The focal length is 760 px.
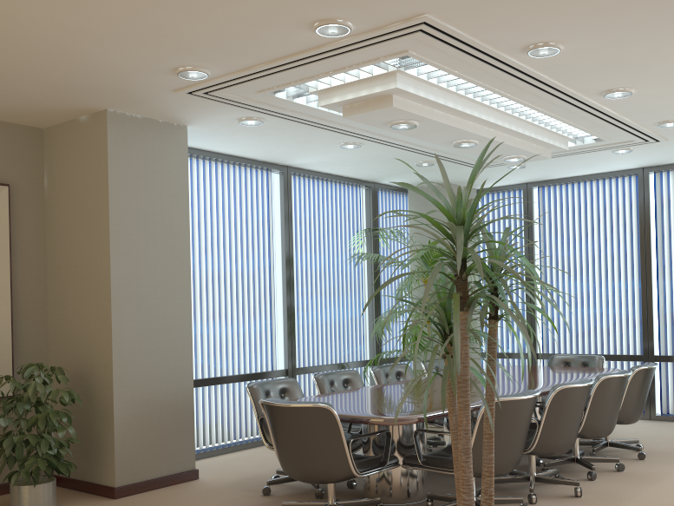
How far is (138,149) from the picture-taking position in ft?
20.7

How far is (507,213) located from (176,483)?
19.8 ft

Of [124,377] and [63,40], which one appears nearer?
[63,40]

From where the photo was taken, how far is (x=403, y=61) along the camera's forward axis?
5228mm

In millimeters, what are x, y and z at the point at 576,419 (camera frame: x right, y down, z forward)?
(1755, 1220, 5490)

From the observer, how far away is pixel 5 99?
5.81m

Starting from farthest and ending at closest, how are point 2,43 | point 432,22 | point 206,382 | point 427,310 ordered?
1. point 206,382
2. point 2,43
3. point 432,22
4. point 427,310

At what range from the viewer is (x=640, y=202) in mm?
9183

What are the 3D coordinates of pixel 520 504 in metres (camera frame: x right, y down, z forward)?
(1.25, 1.72, 5.09)

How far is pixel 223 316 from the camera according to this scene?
25.9ft

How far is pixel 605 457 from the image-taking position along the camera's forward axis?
6.30 metres

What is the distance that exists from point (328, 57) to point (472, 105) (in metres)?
1.61

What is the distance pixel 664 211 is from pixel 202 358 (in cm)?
569

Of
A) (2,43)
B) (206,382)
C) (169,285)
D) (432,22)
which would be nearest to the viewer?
(432,22)

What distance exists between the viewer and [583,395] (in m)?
5.47

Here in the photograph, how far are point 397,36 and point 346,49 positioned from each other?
1.17ft

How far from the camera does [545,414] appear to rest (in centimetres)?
533

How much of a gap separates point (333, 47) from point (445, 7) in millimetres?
825

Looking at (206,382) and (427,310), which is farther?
(206,382)

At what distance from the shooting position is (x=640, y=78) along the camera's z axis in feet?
18.2

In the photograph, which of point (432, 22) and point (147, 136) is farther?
point (147, 136)

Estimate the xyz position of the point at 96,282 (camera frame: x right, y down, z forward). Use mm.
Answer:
(-1909, 239, 6144)

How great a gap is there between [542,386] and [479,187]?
4685mm
